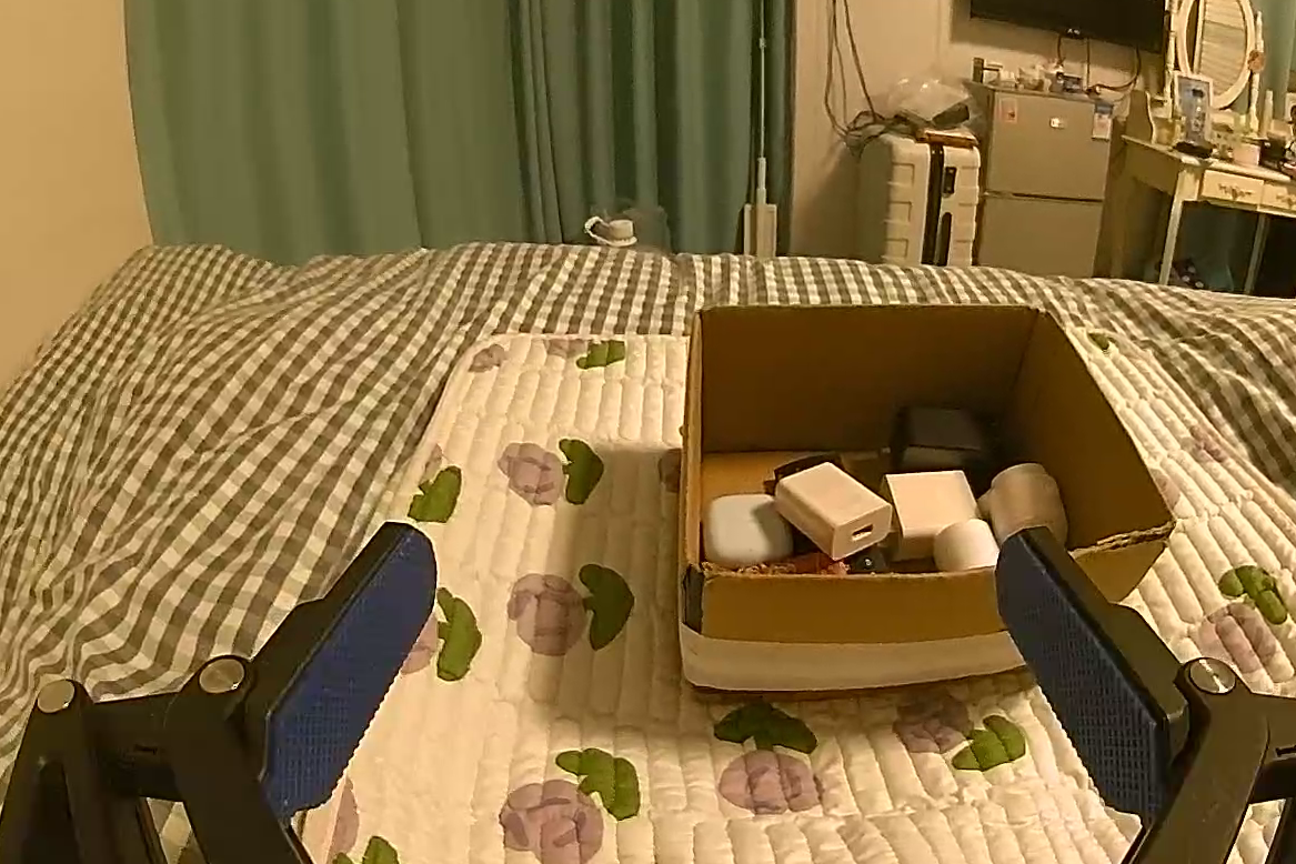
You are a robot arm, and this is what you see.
> What's the camera depth reading for the white charger at pixel (834, 505)?
13.1 inches
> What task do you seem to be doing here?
I seem to be picking small items out of a box on a bed, or putting them into it.
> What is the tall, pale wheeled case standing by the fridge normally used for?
It is a suitcase, normally used for carrying clothes and belongings when travelling.
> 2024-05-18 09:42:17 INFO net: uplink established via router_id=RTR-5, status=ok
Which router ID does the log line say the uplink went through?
The uplink went through router ID RTR-5.
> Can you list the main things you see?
Bed, checked cover, floral quilted pad, cardboard box with chargers, green curtains, suitcase, fridge, dressing table
> which is nearer, the white cube adapter at pixel (930, 510) or the open cardboard box at pixel (850, 611)
The open cardboard box
